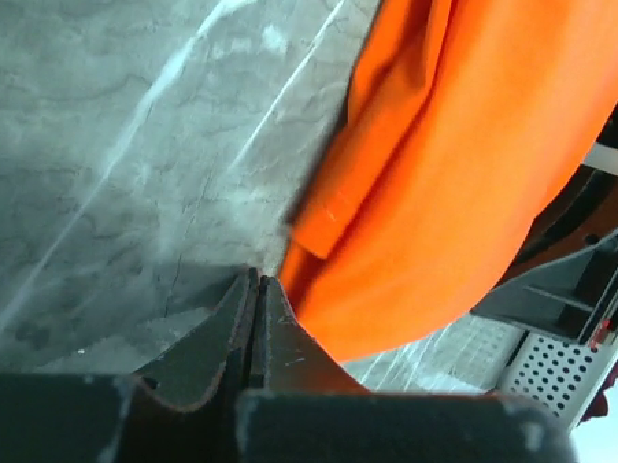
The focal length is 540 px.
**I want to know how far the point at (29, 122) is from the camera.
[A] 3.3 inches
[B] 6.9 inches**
[A] 3.3 inches

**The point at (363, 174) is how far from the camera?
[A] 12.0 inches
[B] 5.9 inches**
[B] 5.9 inches

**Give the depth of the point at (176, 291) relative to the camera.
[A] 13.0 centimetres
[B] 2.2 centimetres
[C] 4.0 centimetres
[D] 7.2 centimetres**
[A] 13.0 centimetres

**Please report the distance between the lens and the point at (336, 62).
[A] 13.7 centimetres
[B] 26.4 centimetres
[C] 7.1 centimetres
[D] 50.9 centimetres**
[A] 13.7 centimetres

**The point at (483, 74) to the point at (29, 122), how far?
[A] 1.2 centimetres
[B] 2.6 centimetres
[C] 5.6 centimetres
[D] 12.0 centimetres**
[D] 12.0 centimetres

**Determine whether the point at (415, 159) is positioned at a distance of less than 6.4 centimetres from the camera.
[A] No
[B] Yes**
[A] No

